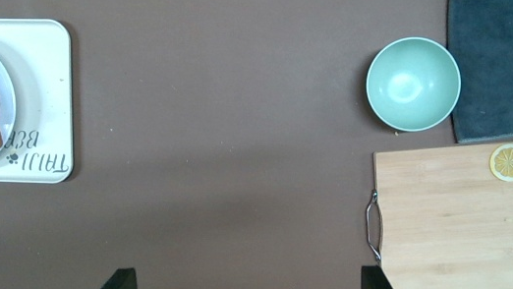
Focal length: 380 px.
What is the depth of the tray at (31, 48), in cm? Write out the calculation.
Real size: about 26.6 cm
Opposite edges: (16, 20), (16, 181)
Size in pixels = 181 - 20 = 161 px
Depth = focal length * real size / size in pixels = 380 * 26.6 / 161 = 62.8 cm
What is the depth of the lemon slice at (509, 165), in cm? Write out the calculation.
Real size: about 5.8 cm
Opposite edges: (509, 144), (509, 181)
Size in pixels = 181 - 144 = 37 px
Depth = focal length * real size / size in pixels = 380 * 5.8 / 37 = 59.6 cm
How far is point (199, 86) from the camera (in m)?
0.607
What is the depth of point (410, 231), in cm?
59.6
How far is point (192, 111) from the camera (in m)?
0.610
